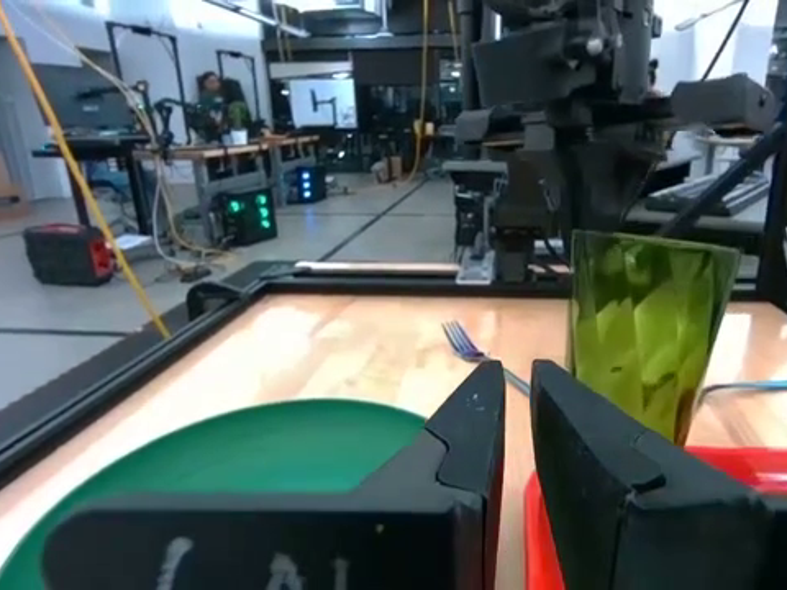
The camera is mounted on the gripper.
Tell me how far into the scene the green plate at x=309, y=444 sits, measured from the camera. Round it.
approx. 39cm
Tell me whether the hand should shift up or down, as the wrist camera sees it, to point at the green plate.
down
how should the end effector move to reach the red tray at x=779, y=472, relative to itself
Round it.
20cm to the right; 18cm down; 21cm forward
Where does the green plate sit laterally compared with the fingertips? Round it.
13cm to the left
